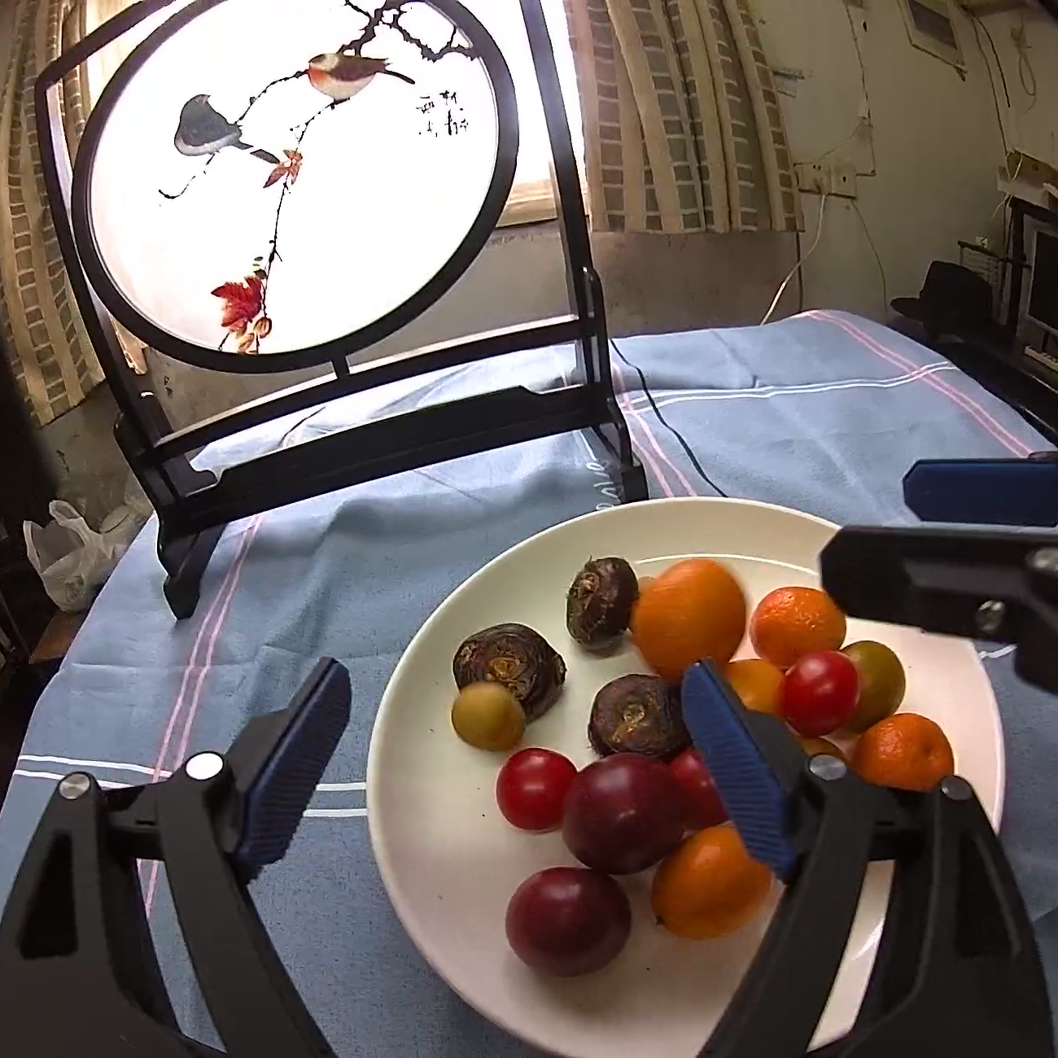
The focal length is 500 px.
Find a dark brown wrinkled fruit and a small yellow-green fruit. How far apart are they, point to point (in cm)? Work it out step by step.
Dark brown wrinkled fruit: at (601, 593), depth ≈ 21.0 cm
Small yellow-green fruit: at (487, 715), depth ≈ 18.2 cm
Difference in the image plane ≈ 6.4 cm
Depth difference = 21.0 - 18.2 = 2.8 cm
Total distance = √(difference in the image plane² + depth difference²) = √(6.4² + 2.8²) = 7.0 cm
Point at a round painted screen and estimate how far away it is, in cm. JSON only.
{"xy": [290, 179], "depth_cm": 22.5}
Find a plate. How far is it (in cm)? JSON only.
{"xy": [425, 854], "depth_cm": 14.8}
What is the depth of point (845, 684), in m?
0.14
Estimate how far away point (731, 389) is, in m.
0.42
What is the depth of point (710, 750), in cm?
9.0
